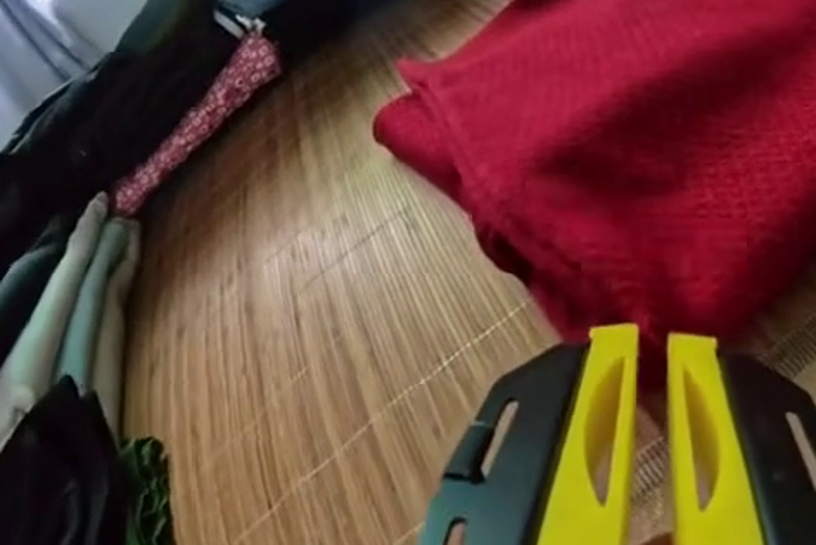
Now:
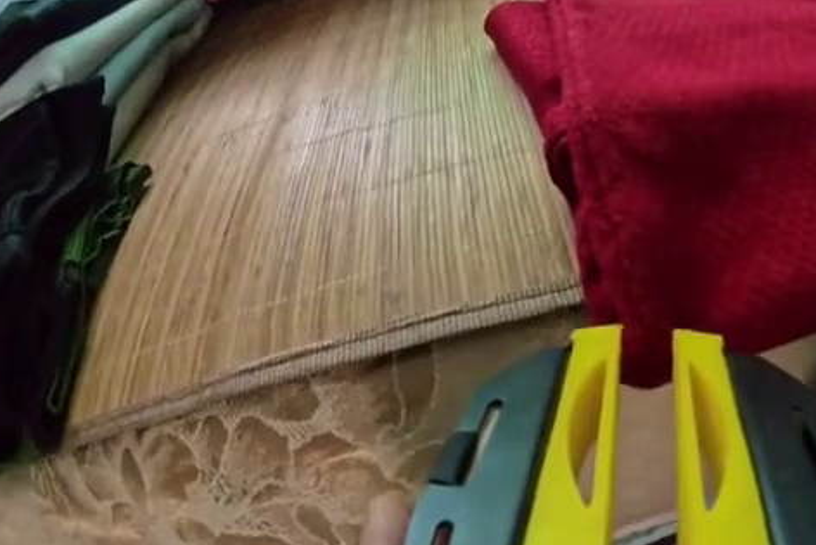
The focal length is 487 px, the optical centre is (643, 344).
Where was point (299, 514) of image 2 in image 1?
out of view
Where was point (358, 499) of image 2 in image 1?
out of view
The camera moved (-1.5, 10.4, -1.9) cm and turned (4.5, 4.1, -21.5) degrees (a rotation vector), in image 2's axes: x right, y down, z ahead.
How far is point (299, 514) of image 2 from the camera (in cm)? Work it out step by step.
Same point in image 1: out of view, so can't triangulate
Depth ~ 24.0 cm
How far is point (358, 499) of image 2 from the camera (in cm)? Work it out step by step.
Same point in image 1: out of view, so can't triangulate
Depth ~ 24.8 cm
